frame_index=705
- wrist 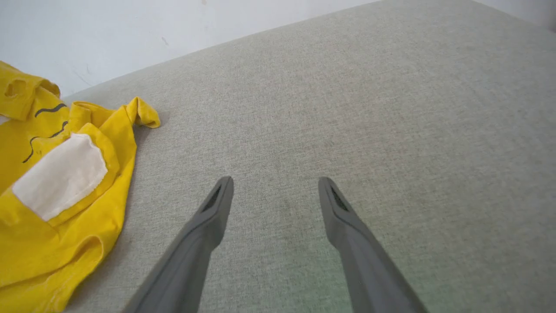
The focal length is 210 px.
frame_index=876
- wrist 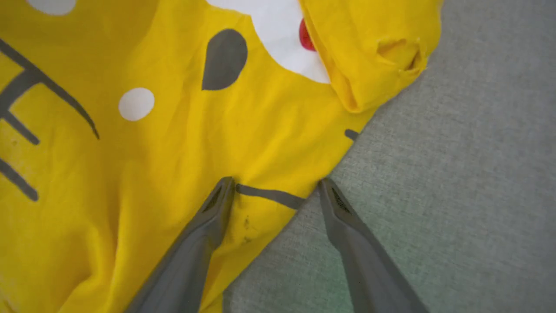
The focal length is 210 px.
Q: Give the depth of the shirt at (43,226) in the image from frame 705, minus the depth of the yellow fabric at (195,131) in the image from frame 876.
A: 45 millimeters.
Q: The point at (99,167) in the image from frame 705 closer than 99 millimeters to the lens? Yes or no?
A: No.
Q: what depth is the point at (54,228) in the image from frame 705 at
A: 149 millimeters.
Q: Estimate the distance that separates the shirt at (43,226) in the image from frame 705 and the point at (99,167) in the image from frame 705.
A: 54 millimeters.
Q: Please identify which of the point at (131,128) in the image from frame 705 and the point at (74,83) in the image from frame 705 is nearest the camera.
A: The point at (131,128) in the image from frame 705.
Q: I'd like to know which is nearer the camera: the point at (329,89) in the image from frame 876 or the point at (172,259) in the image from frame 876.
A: The point at (172,259) in the image from frame 876.
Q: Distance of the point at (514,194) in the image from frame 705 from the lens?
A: 113 millimeters.
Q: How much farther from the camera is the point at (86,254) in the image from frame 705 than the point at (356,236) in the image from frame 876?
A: 63 millimeters.
